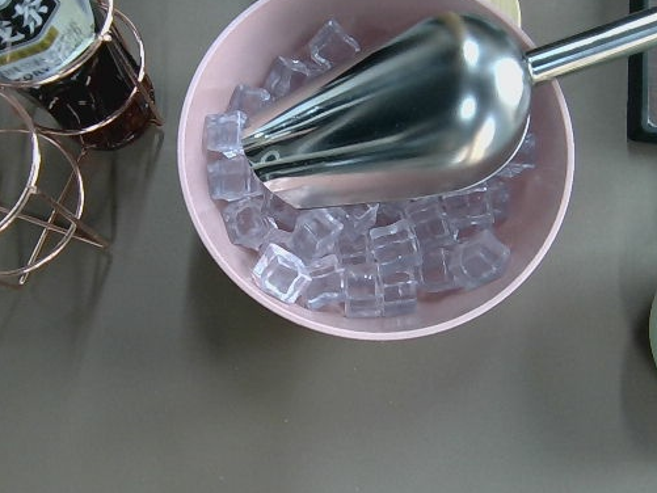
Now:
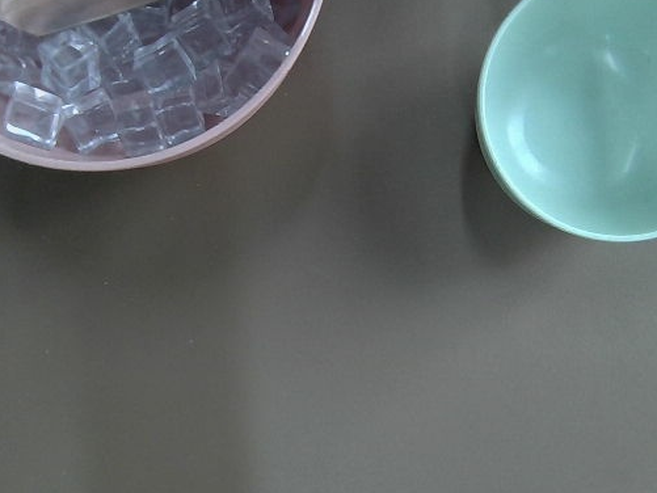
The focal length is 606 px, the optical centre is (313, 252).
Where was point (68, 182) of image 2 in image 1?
[265, 322]
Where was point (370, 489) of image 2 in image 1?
out of view
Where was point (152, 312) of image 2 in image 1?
[324, 455]
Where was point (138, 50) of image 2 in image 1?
[372, 230]
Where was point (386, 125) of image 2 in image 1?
[555, 314]
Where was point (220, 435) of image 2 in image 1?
out of view
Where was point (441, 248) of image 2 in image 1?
[598, 436]
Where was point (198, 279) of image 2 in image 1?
[370, 430]
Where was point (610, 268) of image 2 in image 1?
out of view
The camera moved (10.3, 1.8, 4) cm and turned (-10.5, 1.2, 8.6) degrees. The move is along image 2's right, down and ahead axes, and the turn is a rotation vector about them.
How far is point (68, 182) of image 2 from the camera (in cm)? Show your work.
In image 1: (265, 322)
Lens distortion: small
With the camera's turn undone = (265, 322) rotated by (10.5, -1.2, -8.6) degrees = (255, 218)
Disparity in x = 255 - 68 = 187 px
Pixels from centre = 255 - 313 = -58 px
Depth = (focal length * move right - pixels from centre * move ahead) / disparity = (606 * 10.3 - (-58) * 4) / 187 = (6241.8 - (-232)) / 187 = 6473.8 / 187 = 34.6 cm
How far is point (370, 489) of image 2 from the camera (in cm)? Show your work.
In image 1: out of view, so can't triangulate
Depth ~ 34.1 cm
